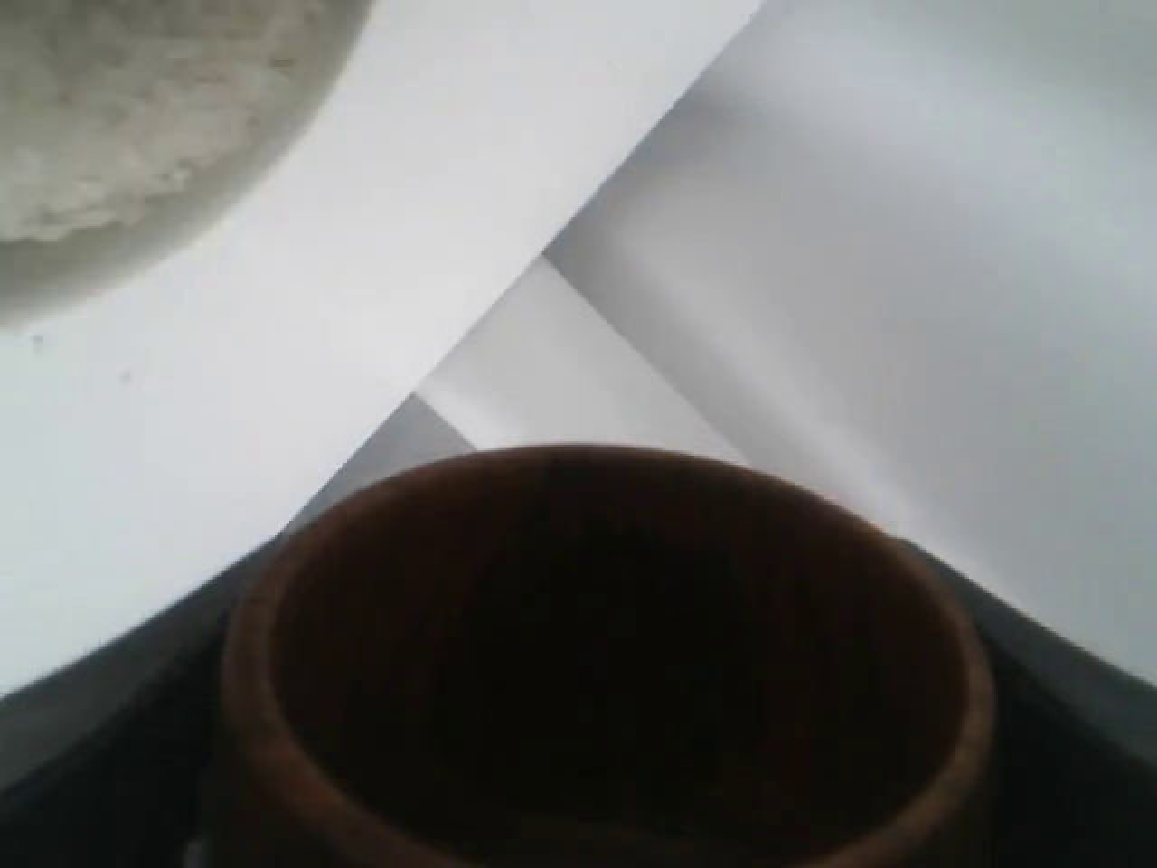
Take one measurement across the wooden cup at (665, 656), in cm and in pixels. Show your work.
True size ≈ 7.3 cm
Endpoints: (223, 656), (984, 656)
Size in the image = 984 − 223 = 761 px
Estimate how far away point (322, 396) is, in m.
0.323
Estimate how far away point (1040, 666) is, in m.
0.083
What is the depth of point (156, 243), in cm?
14.4
